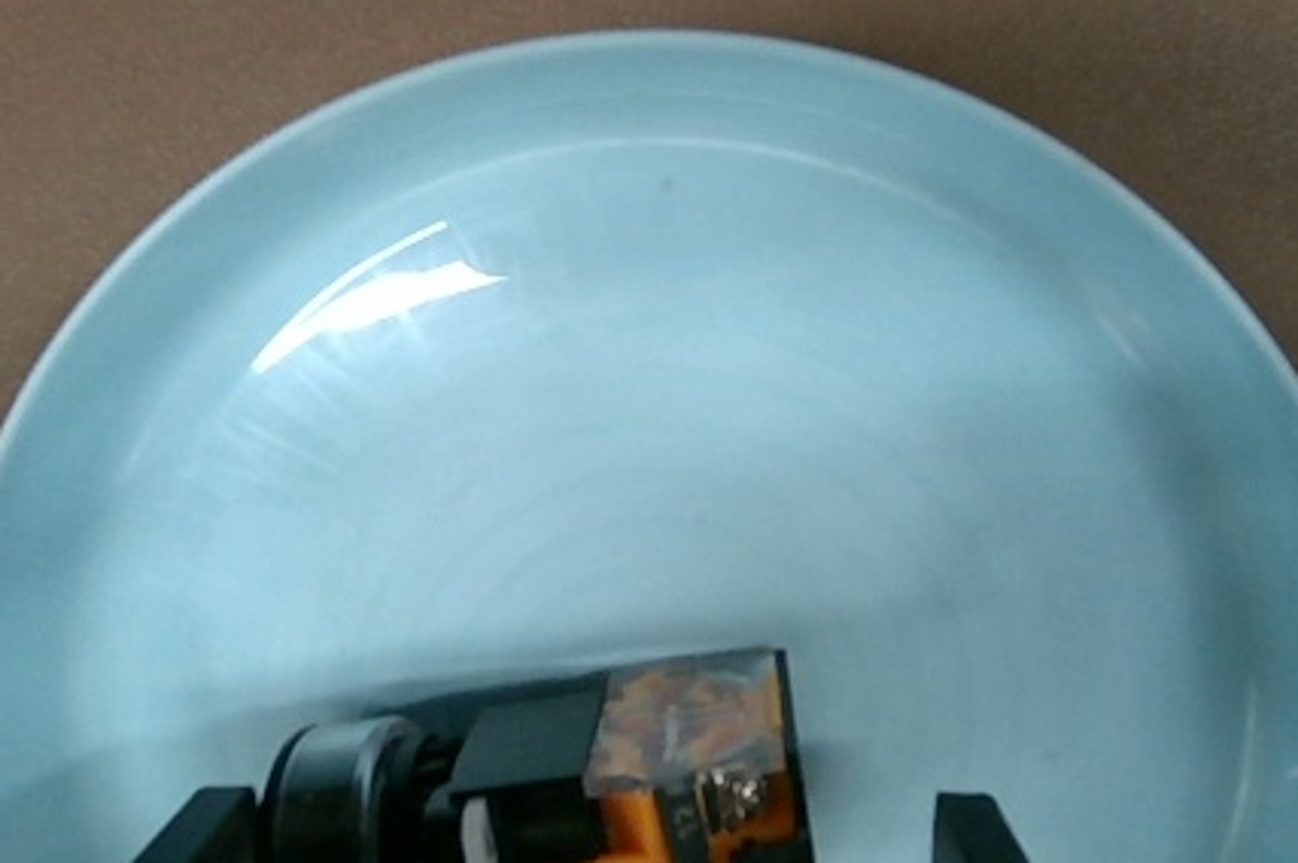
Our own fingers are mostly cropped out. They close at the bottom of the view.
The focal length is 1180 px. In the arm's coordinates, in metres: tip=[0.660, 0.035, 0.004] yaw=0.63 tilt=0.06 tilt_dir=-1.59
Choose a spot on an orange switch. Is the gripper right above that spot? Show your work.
Orange switch: at (630, 846)
Going straight down, the gripper lands at: (595, 859)
Error right in the picture ~ 0.007 m
Error up in the picture ~ 0.017 m
Picture right, in the arm's axes = (cos(yaw), sin(yaw)) = (cos(0.63), sin(0.63)) = (0.808, 0.589)
Picture up, in the arm's axes = (-sin(yaw), cos(yaw)) = (-0.589, 0.808)
Move = error right * picture right + error up * picture up = 0.007 * (0.808, 0.589) + 0.017 * (-0.589, 0.808) = (-0.004, 0.018) m
Goal = tip + move = (0.660, 0.035) + (-0.004, 0.018) = (0.656, 0.053) m
Distance to move = sqrt((-0.004)**2 + 0.018**2) = 0.018 m
Lined up (within 0.02 m)? 0.018 < 0.02, so yes
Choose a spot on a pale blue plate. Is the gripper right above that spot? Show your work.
Pale blue plate: at (688, 341)
Going straight down, the gripper lands at: (595, 859)
Error right in the picture ~ 0.014 m
Error up in the picture ~ 0.072 m
Picture right, in the arm's axes = (cos(yaw), sin(yaw)) = (cos(0.63), sin(0.63)) = (0.808, 0.589)
Picture up, in the arm's axes = (-sin(yaw), cos(yaw)) = (-0.589, 0.808)
Move = error right * picture right + error up * picture up = 0.014 * (0.808, 0.589) + 0.072 * (-0.589, 0.808) = (-0.031, 0.066) m
Goal = tip + move = (0.660, 0.035) + (-0.031, 0.066) = (0.629, 0.101) m
Distance to move = sqrt((-0.031)**2 + 0.066**2) = 0.073 m
Lined up (within 0.02 m)? 0.073 >= 0.02, so no
